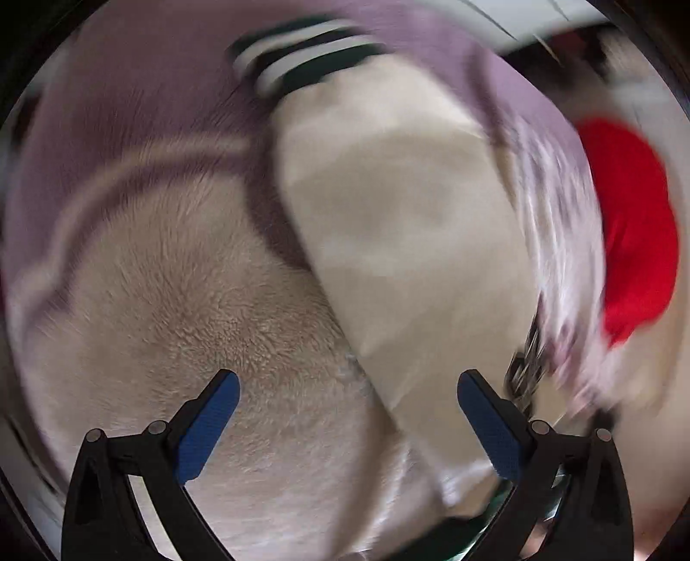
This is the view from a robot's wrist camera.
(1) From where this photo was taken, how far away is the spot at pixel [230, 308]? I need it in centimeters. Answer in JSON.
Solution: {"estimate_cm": 17.6}
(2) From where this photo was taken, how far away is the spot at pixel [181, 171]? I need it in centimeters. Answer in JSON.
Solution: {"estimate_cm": 14.8}
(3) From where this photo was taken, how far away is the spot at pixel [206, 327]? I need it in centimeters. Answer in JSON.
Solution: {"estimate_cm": 16.8}
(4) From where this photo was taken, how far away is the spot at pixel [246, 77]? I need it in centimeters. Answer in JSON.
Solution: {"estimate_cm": 15.3}
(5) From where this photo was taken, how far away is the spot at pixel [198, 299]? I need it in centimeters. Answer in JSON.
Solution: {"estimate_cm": 16.5}
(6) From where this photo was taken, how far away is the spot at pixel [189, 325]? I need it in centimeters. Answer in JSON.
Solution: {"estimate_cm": 16.2}
